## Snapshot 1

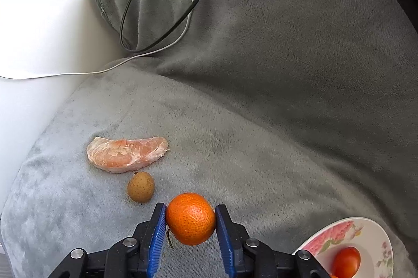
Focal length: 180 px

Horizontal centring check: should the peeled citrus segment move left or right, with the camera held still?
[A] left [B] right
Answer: B
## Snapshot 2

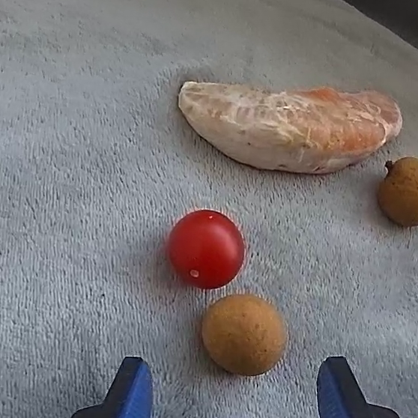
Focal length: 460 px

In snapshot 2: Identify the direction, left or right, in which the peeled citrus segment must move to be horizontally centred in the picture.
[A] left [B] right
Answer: A
